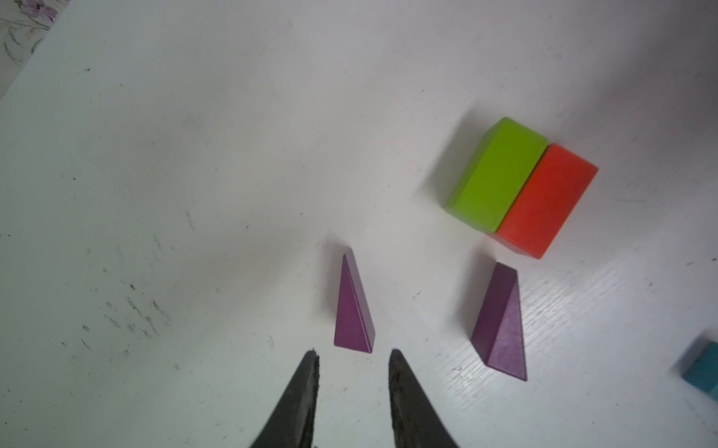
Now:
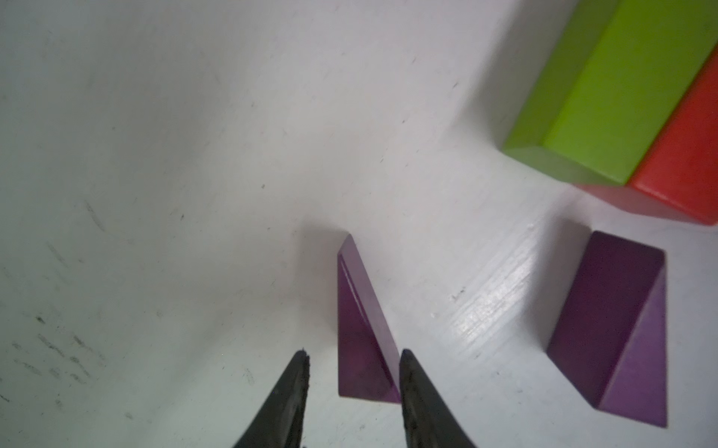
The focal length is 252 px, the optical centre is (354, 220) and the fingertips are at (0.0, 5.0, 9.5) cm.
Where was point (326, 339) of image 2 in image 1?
[329, 316]
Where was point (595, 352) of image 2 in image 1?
[489, 333]
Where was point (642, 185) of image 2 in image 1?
[503, 233]
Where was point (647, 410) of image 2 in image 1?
[516, 370]
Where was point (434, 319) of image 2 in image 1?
[400, 311]
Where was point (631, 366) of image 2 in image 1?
[505, 340]
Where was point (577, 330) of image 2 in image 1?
[484, 323]
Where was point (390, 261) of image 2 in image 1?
[375, 269]
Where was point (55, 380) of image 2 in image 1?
[129, 333]
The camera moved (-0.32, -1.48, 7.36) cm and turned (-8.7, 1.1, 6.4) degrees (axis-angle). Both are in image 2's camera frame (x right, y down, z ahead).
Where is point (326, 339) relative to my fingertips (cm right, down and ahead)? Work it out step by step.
Match in image 1: (329, 316)
Lens distortion: small
With the camera's turn undone = (329, 316) rotated by (8.7, -1.1, -6.4) degrees = (334, 277)
Shift in y = 277 - 339 = -62 px
Pixels from centre = 277 - 220 = 57 px
Depth = (focal length * move down - pixels from centre * move ahead) / shift = (252 * (-1.48) - 57 * 7.36) / (-62) = (-372.96 - 419.52) / (-62) = -792.48 / (-62) = 12.8 cm
Right of the camera ~ -1.4 cm
Down from the camera ~ 5.7 cm
Offset = (right, down, depth) - fingertips = (-1.4, 5.7, 12.8) - (0.0, 5.0, 9.5) = (-1.4, 0.7, 3.3) cm
Would the fingertips close on that exact spot? no
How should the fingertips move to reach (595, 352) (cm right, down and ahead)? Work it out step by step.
Match in image 1: (489, 333)
Lens distortion: small
With the camera's turn undone = (489, 333) rotated by (8.7, -1.1, -6.4) degrees = (485, 275)
Shift in x = 485 - 595 = -110 px
Pixels from centre = 485 - 354 = 131 px
Depth = (focal length * move right - pixels from centre * move ahead) / shift = (252 * (-0.32) - 131 * 7.36) / (-110) = (-80.64 - 964.16) / (-110) = -1044.8 / (-110) = 9.5 cm
Right of the camera ~ 9.0 cm
Down from the camera ~ 4.7 cm
Offset = (right, down, depth) - fingertips = (9.0, 4.7, 9.5) - (0.0, 5.0, 9.5) = (9.0, -0.3, 0.0) cm
Would the fingertips close on that exact spot? no
